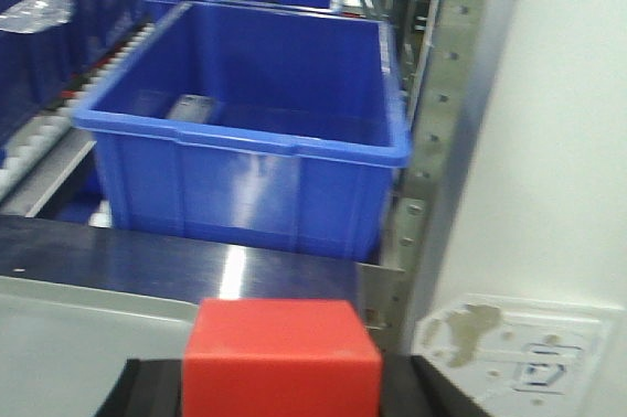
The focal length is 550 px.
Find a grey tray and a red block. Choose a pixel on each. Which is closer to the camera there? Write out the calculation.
Grey tray: pixel (21, 365), depth ~ 43.1 cm
Red block: pixel (279, 409), depth ~ 9.1 cm
Depths: 9.1 < 43.1
Closer: red block
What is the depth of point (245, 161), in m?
0.580
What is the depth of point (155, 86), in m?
0.776
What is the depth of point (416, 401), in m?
0.100
